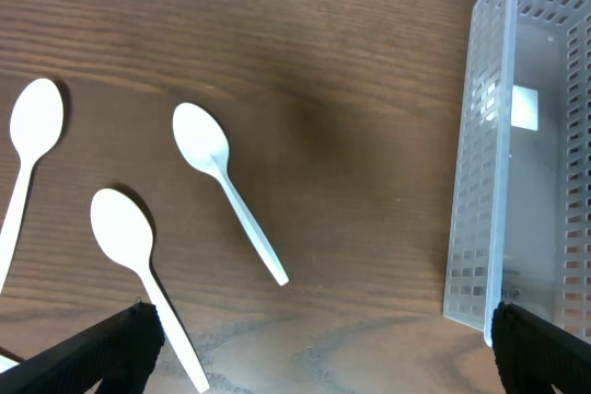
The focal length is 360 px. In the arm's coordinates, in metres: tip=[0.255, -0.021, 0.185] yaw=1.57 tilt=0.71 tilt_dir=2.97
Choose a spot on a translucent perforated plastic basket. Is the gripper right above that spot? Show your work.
Translucent perforated plastic basket: at (558, 240)
Where the gripper would land: (284, 299)
Gap right in the picture ≈ 0.249 m
Gap up in the picture ≈ 0.054 m
Picture right, in the arm's axes = (cos(yaw), sin(yaw)) = (cos(1.57), sin(1.57)) = (0.001, 1.000)
Picture up, in the arm's axes = (-sin(yaw), cos(yaw)) = (-1.000, 0.001)
Move = gap right * picture right + gap up * picture up = 0.249 * (0.001, 1.000) + 0.054 * (-1.000, 0.001) = (-0.054, 0.249) m
Goal = tip + move = (0.255, -0.021) + (-0.054, 0.249) = (0.201, 0.228) m
Distance to move = sqrt((-0.054)^2 + 0.249^2) = 0.255 m
Lined up (within 0.02 m)? 0.255 >= 0.02, so no
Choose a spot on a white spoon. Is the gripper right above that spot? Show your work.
White spoon: at (201, 141)
Where the gripper would land: (284, 299)
Gap right in the picture ≈ -0.075 m
Gap up in the picture ≈ 0.127 m
Picture right, in the arm's axes = (cos(yaw), sin(yaw)) = (cos(1.57), sin(1.57)) = (0.001, 1.000)
Picture up, in the arm's axes = (-sin(yaw), cos(yaw)) = (-1.000, 0.001)
Move = gap right * picture right + gap up * picture up = -0.075 * (0.001, 1.000) + 0.127 * (-1.000, 0.001) = (-0.127, -0.075) m
Goal = tip + move = (0.255, -0.021) + (-0.127, -0.075) = (0.128, -0.096) m
Distance to move = sqrt((-0.127)^2 + (-0.075)^2) = 0.147 m
Lined up (within 0.02 m)? 0.147 >= 0.02, so no
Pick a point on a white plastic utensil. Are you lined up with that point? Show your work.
White plastic utensil: at (118, 220)
Where the gripper would land: (284, 299)
Gap right in the picture ≈ -0.133 m
Gap up in the picture ≈ 0.059 m
Picture right, in the arm's axes = (cos(yaw), sin(yaw)) = (cos(1.57), sin(1.57)) = (0.001, 1.000)
Picture up, in the arm's axes = (-sin(yaw), cos(yaw)) = (-1.000, 0.001)
Move = gap right * picture right + gap up * picture up = -0.133 * (0.001, 1.000) + 0.059 * (-1.000, 0.001) = (-0.059, -0.133) m
Goal = tip + move = (0.255, -0.021) + (-0.059, -0.133) = (0.196, -0.154) m
Distance to move = sqrt((-0.059)^2 + (-0.133)^2) = 0.145 m
Lined up (within 0.02 m)? 0.145 >= 0.02, so no
